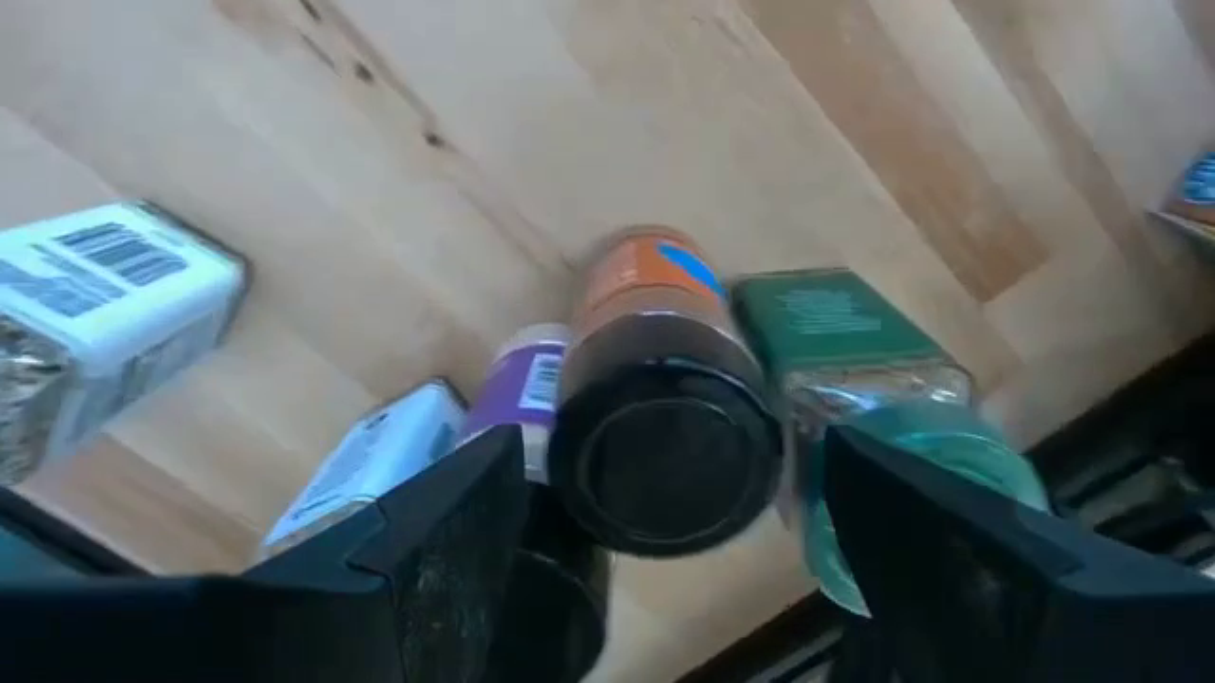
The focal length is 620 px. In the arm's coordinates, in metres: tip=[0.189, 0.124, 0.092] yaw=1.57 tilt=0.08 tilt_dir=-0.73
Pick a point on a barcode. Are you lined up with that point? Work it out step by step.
Barcode: at (120, 253)
Spot straight below the gripper: (679, 443)
Offset right in the picture: about -0.155 m
Offset up in the picture: about 0.014 m
Picture right, in the arm's axes = (cos(yaw), sin(yaw)) = (cos(1.57), sin(1.57)) = (0.001, 1.000)
Picture up, in the arm's axes = (-sin(yaw), cos(yaw)) = (-1.000, 0.001)
Move = offset right * picture right + offset up * picture up = -0.155 * (0.001, 1.000) + 0.014 * (-1.000, 0.001) = (-0.014, -0.155) m
Target = tip + move = (0.189, 0.124) + (-0.014, -0.155) = (0.175, -0.031) m
Distance to move = sqrt((-0.014)^2 + (-0.155)^2) = 0.156 m
Lined up (within 0.02 m)? 0.156 >= 0.02, so no
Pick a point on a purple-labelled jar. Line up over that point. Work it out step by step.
Purple-labelled jar: at (534, 372)
Spot straight below the gripper: (679, 443)
Offset right in the picture: about -0.039 m
Offset up in the picture: about -0.018 m, after correcting for the viewing angle (in raw pixels, the point is above the landing spot)
Picture right, in the arm's axes = (cos(yaw), sin(yaw)) = (cos(1.57), sin(1.57)) = (0.001, 1.000)
Picture up, in the arm's axes = (-sin(yaw), cos(yaw)) = (-1.000, 0.001)
Move = offset right * picture right + offset up * picture up = -0.039 * (0.001, 1.000) + (-0.018) * (-1.000, 0.001) = (0.018, -0.039) m
Target = tip + move = (0.189, 0.124) + (0.018, -0.039) = (0.207, 0.085) m
Distance to move = sqrt(0.018^2 + (-0.039)^2) = 0.043 m
Lined up before the move (within 0.02 m)? 0.043 >= 0.02, so no
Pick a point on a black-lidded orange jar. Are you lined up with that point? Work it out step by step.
Black-lidded orange jar: at (665, 441)
Spot straight below the gripper: (679, 443)
Offset right in the picture: about -0.003 m
Offset up in the picture: about 0.000 m
Picture right, in the arm's axes = (cos(yaw), sin(yaw)) = (cos(1.57), sin(1.57)) = (0.001, 1.000)
Picture up, in the arm's axes = (-sin(yaw), cos(yaw)) = (-1.000, 0.001)
Move = offset right * picture right + offset up * picture up = -0.003 * (0.001, 1.000) + 0.000 * (-1.000, 0.001) = (0.000, -0.003) m
Target = tip + move = (0.189, 0.124) + (0.000, -0.003) = (0.189, 0.121) m
Distance to move = sqrt(0.000^2 + (-0.003)^2) = 0.003 m
Lined up (within 0.02 m)? 0.003 < 0.02, so yes
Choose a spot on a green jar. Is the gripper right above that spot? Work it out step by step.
Green jar: at (836, 342)
Spot straight below the gripper: (679, 443)
Offset right in the picture: about 0.039 m
Offset up in the picture: about 0.001 m
Picture right, in the arm's axes = (cos(yaw), sin(yaw)) = (cos(1.57), sin(1.57)) = (0.001, 1.000)
Picture up, in the arm's axes = (-sin(yaw), cos(yaw)) = (-1.000, 0.001)
Move = offset right * picture right + offset up * picture up = 0.039 * (0.001, 1.000) + 0.001 * (-1.000, 0.001) = (-0.001, 0.039) m
Target = tip + move = (0.189, 0.124) + (-0.001, 0.039) = (0.188, 0.163) m
Distance to move = sqrt((-0.001)^2 + 0.039^2) = 0.039 m
Lined up (within 0.02 m)? 0.039 >= 0.02, so no
